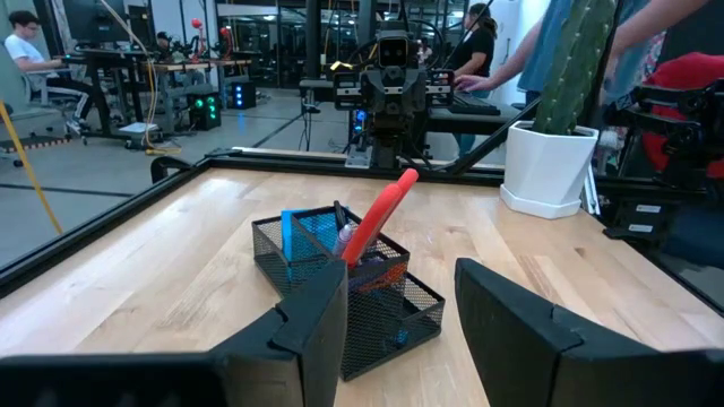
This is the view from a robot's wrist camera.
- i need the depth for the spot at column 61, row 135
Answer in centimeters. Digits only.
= 384.5
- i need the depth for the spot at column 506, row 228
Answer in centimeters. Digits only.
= 55.4
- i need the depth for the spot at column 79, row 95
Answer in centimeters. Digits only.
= 384.7
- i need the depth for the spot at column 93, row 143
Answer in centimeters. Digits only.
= 395.7
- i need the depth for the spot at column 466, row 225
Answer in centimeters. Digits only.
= 56.1
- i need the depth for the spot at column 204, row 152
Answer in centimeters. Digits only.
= 386.9
